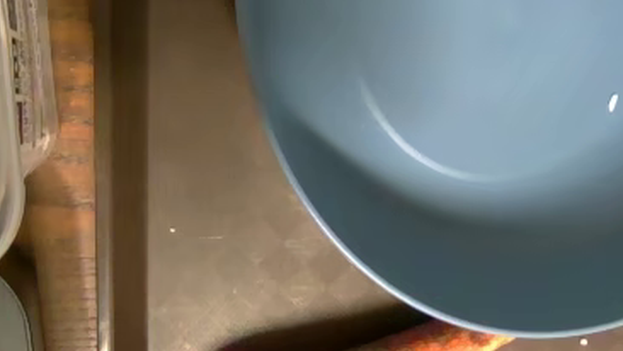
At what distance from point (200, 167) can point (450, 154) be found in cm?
9.1

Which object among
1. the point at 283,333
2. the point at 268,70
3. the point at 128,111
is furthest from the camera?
the point at 283,333

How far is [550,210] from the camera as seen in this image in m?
0.21

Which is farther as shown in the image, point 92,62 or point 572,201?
point 572,201

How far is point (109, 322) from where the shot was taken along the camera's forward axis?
0.611 ft

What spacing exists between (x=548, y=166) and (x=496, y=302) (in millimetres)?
69

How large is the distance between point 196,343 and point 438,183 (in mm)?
106

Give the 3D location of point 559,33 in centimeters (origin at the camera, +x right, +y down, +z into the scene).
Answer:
(9.0, -5.1, 21.1)

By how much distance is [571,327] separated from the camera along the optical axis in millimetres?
171

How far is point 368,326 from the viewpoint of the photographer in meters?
0.21

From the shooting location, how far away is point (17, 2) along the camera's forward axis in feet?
0.45

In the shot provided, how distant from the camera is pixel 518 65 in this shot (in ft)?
0.69

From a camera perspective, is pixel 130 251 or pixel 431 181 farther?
pixel 431 181

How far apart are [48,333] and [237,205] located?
0.258 feet

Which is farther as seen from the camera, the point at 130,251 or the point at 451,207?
the point at 451,207

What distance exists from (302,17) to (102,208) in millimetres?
90

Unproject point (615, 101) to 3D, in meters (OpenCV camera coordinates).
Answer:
(0.115, -0.028, 0.218)

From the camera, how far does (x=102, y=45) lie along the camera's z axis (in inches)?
6.94

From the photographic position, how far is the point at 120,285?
18.6 cm

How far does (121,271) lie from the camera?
0.18 m

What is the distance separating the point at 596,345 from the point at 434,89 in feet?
0.44

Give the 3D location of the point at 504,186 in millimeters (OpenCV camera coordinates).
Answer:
(73, 5, 213)

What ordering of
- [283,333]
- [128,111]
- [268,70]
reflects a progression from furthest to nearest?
[283,333], [128,111], [268,70]
